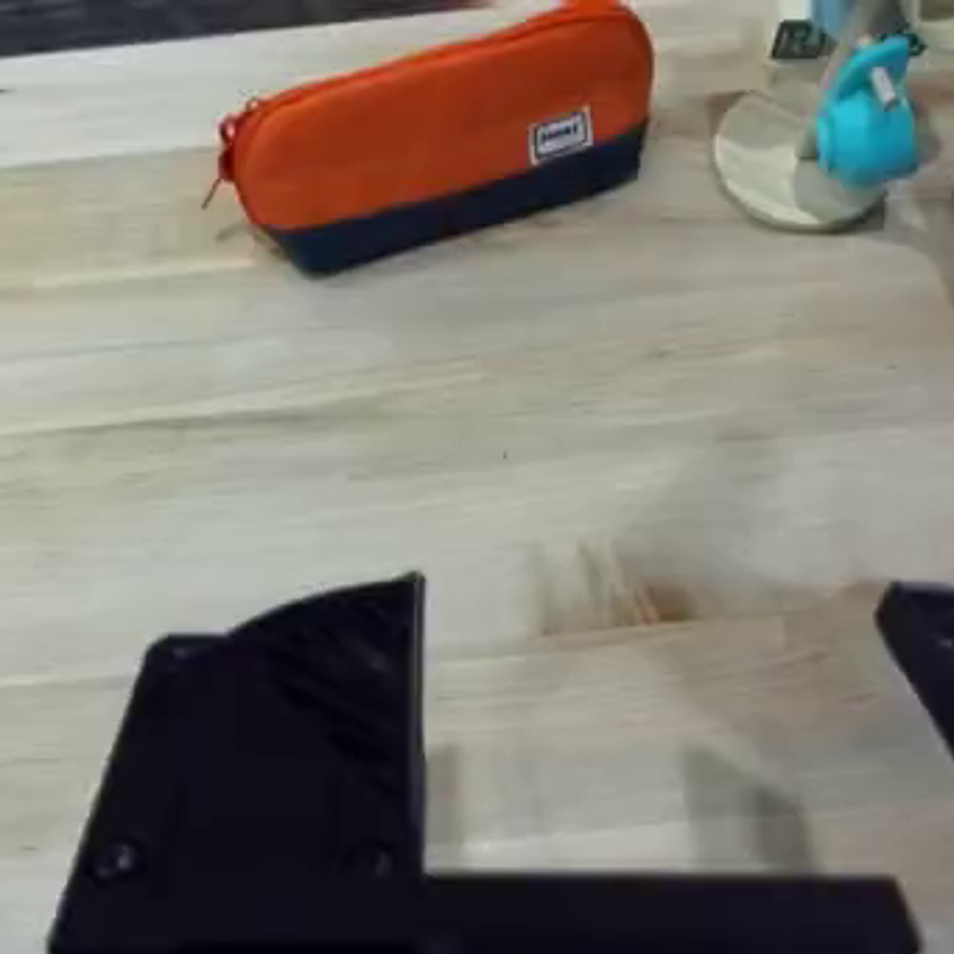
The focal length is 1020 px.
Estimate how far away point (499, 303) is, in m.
0.565
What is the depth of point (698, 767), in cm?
46.5
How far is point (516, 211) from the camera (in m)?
0.579
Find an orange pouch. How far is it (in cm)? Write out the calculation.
Location: (432, 144)
Edge pixels: (242, 204), (650, 76)
Span in pixels = √((650 - 242)² + (204 - 76)²) = 428 px
Physical span ≈ 22.9 cm
Distance from the camera = focal length × physical span / span in pixels = 1020 × 22.9 / 428 = 54.6 cm
